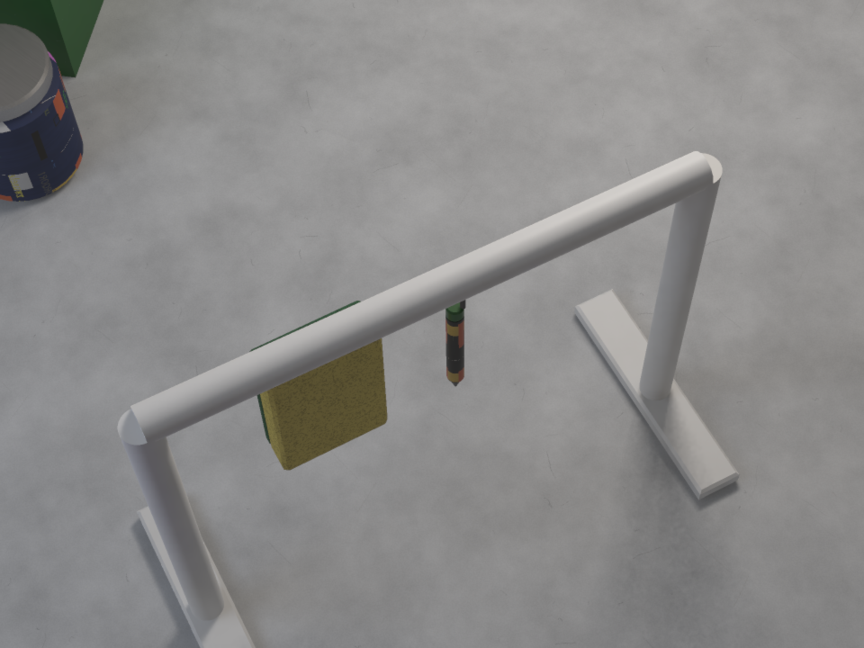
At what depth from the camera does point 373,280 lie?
114.2 cm

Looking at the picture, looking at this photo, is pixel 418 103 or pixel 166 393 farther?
pixel 418 103

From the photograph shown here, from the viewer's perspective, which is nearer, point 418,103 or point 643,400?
point 643,400

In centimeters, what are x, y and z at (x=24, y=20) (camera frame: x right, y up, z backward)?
(-29.8, 22.2, -118.8)

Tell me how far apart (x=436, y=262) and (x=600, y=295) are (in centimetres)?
11.9

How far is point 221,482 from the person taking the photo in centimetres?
106.5

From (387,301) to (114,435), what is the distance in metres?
0.337

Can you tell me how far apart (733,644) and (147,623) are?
365 millimetres

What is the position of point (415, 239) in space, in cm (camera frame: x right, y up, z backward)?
(-1.2, 6.0, -115.9)

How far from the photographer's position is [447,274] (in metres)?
0.826

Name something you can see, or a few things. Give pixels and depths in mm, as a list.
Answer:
- pen (454, 343): 885 mm

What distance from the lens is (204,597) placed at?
0.973 m

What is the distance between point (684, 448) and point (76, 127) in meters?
0.491

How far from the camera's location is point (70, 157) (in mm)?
1171

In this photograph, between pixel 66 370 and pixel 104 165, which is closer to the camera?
pixel 66 370

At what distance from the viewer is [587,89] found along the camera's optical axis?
4.017 ft

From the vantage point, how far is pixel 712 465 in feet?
3.454

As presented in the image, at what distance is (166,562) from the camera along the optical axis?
1025 mm
